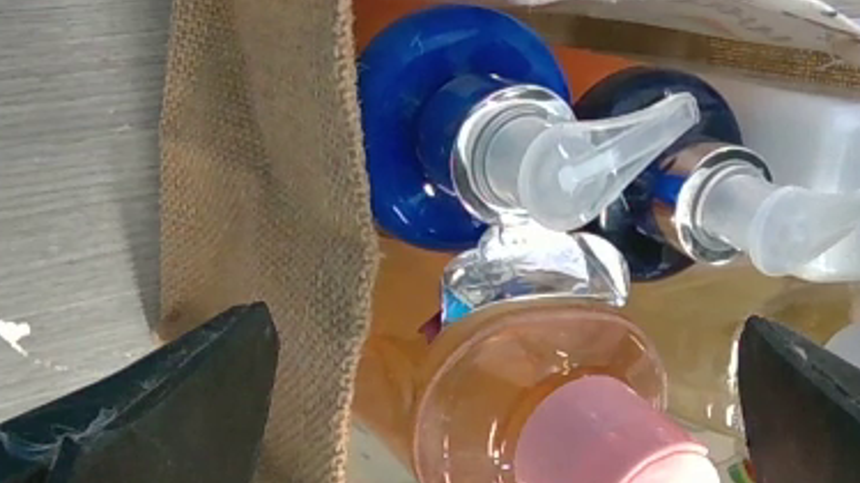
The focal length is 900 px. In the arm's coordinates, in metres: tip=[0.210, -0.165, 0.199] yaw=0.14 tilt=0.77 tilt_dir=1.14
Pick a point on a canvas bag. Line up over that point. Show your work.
Canvas bag: at (265, 187)
Where the gripper would land: (391, 247)
Error right in the picture: about -0.015 m
Error up in the picture: about 0.003 m
Picture right, in the arm's axes = (cos(yaw), sin(yaw)) = (cos(0.14), sin(0.14)) = (0.990, 0.140)
Picture up, in the arm's axes = (-sin(yaw), cos(yaw)) = (-0.140, 0.990)
Move = error right * picture right + error up * picture up = -0.015 * (0.990, 0.140) + 0.003 * (-0.140, 0.990) = (-0.015, 0.001) m
New position = tip + move = (0.210, -0.165) + (-0.015, 0.001) = (0.195, -0.164) m
Distance to move = sqrt((-0.015)^2 + 0.001^2) = 0.015 m
Lined up before moving (within 0.02 m)? 0.015 < 0.02, so yes
